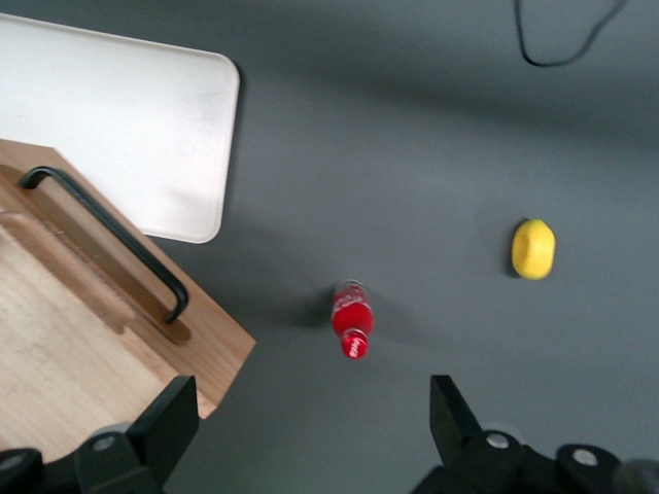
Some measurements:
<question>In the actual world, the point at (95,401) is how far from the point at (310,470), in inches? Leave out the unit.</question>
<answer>16.5</answer>
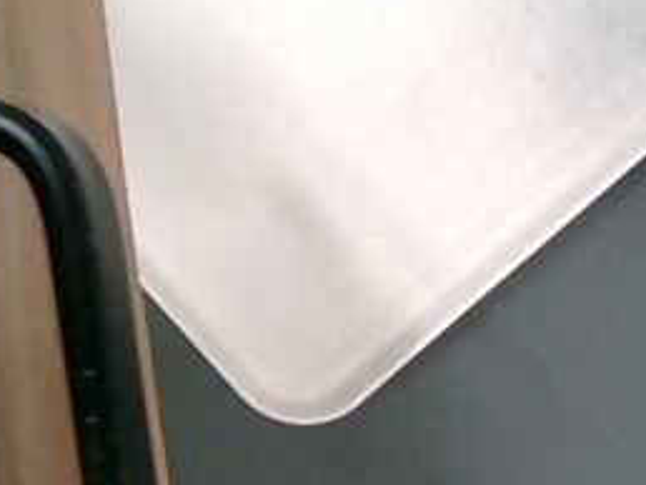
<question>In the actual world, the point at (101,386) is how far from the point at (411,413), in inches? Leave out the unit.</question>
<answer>11.0</answer>
